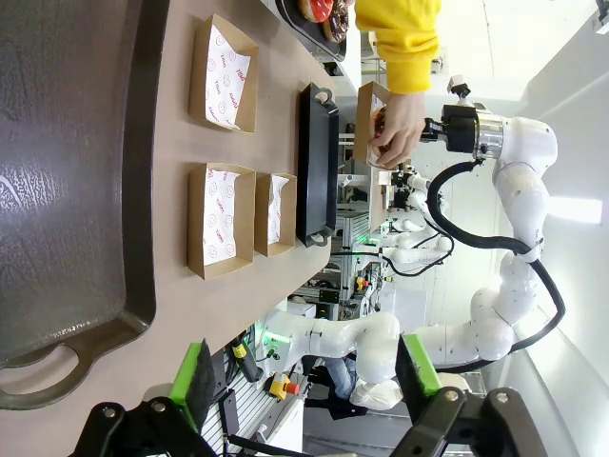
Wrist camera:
the point at x=576, y=83 to the point at x=195, y=264 depth separation: 161.5 cm
the point at x=108, y=166 vs the point at x=344, y=407 farther: The point at x=344, y=407
Distance (the point at x=108, y=166, the point at x=344, y=407): 300.8 cm
the point at x=556, y=15 vs the point at x=172, y=400 farther: The point at x=556, y=15
